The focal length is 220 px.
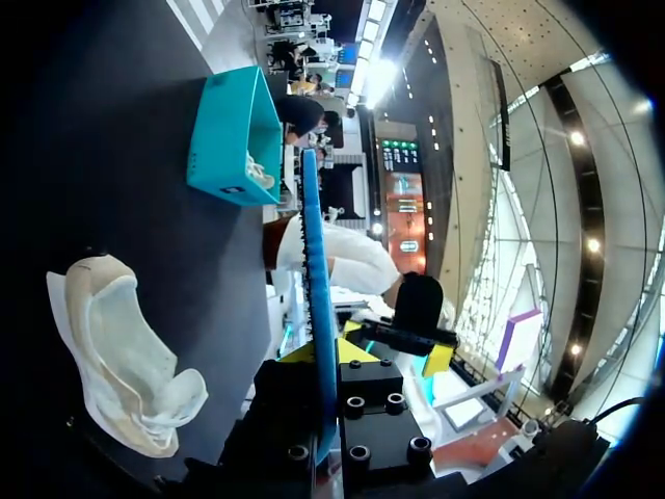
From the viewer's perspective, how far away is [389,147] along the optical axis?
6.229m

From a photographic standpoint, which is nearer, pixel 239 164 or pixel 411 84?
pixel 239 164

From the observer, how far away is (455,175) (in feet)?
15.685

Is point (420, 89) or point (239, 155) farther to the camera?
point (420, 89)

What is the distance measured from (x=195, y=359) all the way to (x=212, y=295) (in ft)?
0.564

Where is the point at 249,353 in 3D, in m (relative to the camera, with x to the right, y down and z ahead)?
(-0.294, 0.363, 0.711)

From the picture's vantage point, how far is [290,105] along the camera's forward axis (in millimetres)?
1496

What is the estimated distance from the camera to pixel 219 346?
0.490 m

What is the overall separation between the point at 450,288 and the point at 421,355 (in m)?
6.288

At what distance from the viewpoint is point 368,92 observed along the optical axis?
5.729 meters

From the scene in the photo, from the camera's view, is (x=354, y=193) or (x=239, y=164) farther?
(x=354, y=193)

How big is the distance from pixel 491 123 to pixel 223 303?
632.6 cm

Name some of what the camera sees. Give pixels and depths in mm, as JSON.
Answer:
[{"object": "insole", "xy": [317, 303], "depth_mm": 71}]

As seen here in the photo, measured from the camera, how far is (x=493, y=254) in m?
4.518

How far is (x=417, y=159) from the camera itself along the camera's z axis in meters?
6.203

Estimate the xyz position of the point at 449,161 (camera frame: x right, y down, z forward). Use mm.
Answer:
(3298, -2578, 5055)

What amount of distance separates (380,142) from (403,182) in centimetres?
147.4

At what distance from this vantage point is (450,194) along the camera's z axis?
5.294 meters
